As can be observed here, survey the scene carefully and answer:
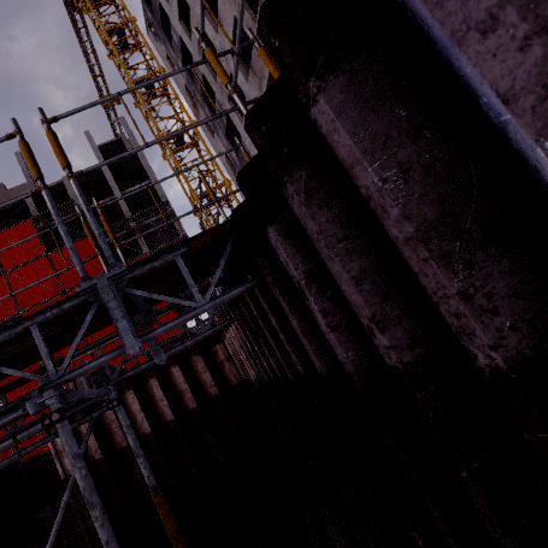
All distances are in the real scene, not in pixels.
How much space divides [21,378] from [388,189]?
3.84 metres

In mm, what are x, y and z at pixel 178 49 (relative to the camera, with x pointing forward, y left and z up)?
(31920, 8103, 18891)

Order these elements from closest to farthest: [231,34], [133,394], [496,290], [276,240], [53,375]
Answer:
1. [496,290]
2. [276,240]
3. [53,375]
4. [133,394]
5. [231,34]

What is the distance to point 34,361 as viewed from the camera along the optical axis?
3.31 metres

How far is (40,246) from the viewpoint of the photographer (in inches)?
1291

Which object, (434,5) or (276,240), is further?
(276,240)

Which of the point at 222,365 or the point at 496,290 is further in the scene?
the point at 222,365

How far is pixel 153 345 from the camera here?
12.2ft

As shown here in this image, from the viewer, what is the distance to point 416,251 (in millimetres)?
1112

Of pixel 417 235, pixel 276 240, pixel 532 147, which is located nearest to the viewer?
pixel 532 147

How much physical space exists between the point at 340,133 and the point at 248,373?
5.99 meters

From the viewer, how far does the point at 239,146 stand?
456 centimetres

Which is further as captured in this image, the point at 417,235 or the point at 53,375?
the point at 53,375

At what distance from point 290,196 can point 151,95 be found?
28822mm

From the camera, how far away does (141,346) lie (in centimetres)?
237

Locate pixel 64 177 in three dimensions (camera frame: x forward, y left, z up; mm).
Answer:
(36876, 21233, 9764)

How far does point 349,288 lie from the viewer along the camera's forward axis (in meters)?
1.58

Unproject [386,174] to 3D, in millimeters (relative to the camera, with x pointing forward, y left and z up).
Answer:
(1099, -300, 273)

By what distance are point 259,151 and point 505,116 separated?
1122 millimetres

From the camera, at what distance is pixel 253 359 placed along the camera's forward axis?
531 cm

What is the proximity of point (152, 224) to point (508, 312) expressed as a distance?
39.8 metres

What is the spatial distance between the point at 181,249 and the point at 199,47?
3038cm

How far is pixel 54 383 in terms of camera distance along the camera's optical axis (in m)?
2.22
